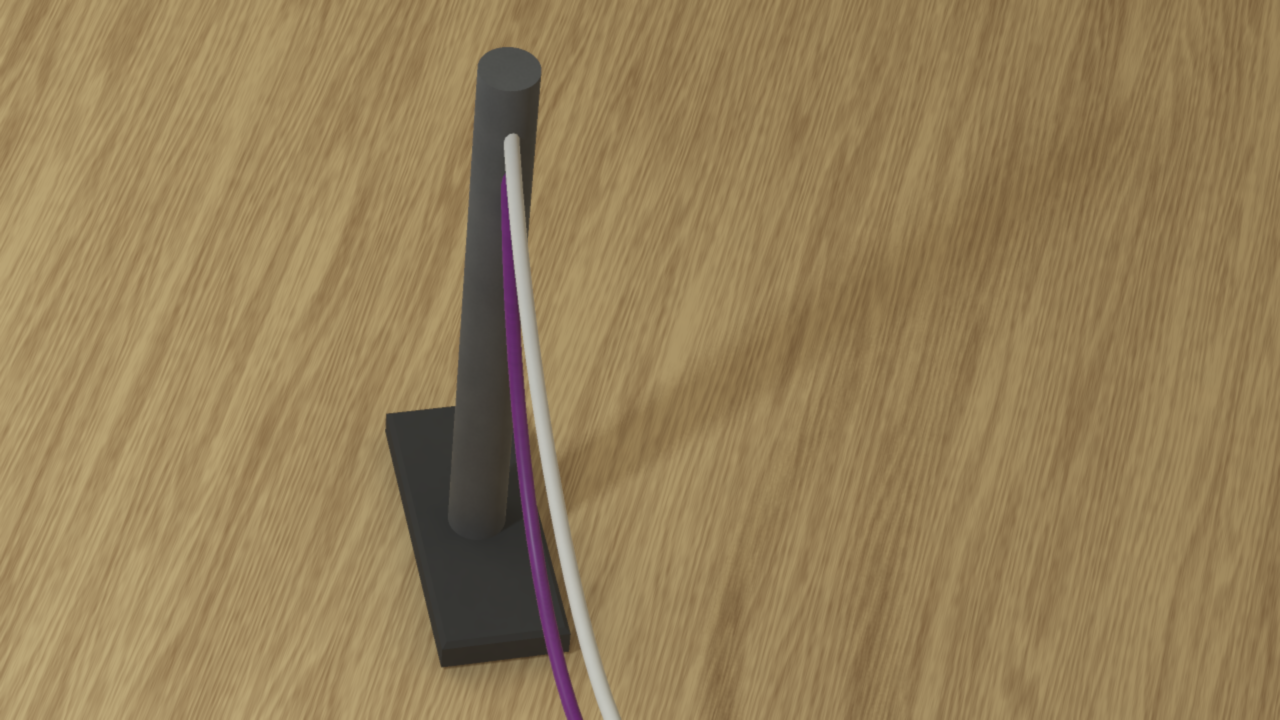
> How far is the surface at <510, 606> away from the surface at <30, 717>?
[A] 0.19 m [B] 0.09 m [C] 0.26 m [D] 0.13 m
A
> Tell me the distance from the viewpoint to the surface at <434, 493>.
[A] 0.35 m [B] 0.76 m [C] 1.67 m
C
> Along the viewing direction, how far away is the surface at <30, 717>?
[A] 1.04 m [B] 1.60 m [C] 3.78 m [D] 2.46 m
B
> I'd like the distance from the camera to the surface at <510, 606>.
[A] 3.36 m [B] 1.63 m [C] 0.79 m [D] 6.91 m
B
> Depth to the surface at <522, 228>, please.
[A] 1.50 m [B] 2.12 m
A
